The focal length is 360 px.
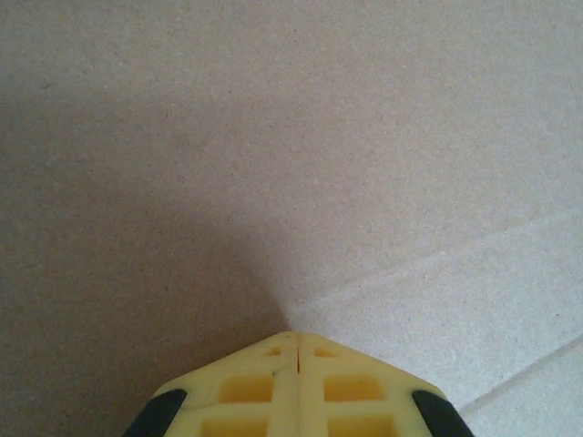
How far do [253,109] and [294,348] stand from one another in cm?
6.4

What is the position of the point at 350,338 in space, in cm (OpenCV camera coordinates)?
(1.8, 3.5, 10.8)

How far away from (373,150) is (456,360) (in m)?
0.079

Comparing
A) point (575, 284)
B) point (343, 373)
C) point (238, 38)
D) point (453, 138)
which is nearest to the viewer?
point (343, 373)

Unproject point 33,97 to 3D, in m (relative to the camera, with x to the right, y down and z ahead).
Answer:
(-0.056, -0.027, 0.078)

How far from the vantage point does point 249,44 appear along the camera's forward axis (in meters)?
0.102

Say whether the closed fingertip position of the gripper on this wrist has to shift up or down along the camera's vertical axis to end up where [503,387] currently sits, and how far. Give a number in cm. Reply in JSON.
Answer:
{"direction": "down", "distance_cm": 2.9}

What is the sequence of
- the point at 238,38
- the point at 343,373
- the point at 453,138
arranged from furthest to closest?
the point at 453,138
the point at 238,38
the point at 343,373

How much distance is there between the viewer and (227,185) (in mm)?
96

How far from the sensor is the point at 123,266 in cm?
8.4

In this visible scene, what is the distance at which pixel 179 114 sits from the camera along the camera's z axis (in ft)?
0.301

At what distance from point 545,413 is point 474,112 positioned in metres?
0.125

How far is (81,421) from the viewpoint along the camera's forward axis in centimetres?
7.8

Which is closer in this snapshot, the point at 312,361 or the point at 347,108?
the point at 312,361

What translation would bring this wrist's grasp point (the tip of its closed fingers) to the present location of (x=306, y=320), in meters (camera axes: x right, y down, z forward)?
(0.003, -0.006, 0.009)

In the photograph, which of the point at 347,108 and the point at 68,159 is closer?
the point at 68,159

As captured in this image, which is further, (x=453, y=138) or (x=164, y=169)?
(x=453, y=138)

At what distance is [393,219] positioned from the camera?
0.390 ft

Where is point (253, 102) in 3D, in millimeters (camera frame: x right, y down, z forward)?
(-10, -33, 101)

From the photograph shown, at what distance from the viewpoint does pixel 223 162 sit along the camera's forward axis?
0.314ft

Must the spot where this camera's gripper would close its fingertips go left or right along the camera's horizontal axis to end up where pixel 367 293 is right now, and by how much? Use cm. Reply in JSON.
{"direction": "right", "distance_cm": 2.3}

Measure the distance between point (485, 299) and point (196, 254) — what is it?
0.110m

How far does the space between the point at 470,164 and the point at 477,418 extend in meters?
0.093

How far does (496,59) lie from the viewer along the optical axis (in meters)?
0.150

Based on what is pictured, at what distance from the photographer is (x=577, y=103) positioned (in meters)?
0.175

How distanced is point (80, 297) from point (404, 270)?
94mm

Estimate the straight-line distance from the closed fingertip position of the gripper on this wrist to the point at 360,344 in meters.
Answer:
0.026
